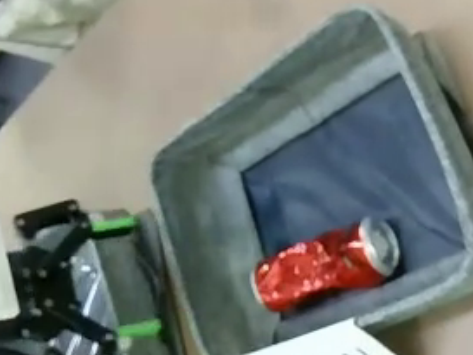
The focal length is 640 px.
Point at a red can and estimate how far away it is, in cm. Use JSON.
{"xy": [357, 255], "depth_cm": 49.3}
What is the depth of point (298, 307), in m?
0.58
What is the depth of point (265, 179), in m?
0.62
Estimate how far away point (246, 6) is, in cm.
66.3
